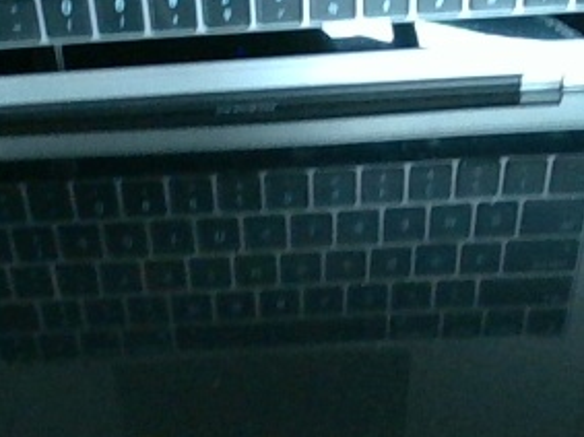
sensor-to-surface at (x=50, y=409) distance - 0.15 m.
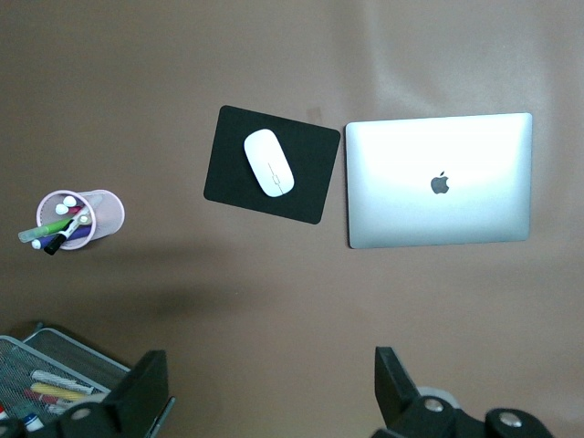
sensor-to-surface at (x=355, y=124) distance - 0.58 m.
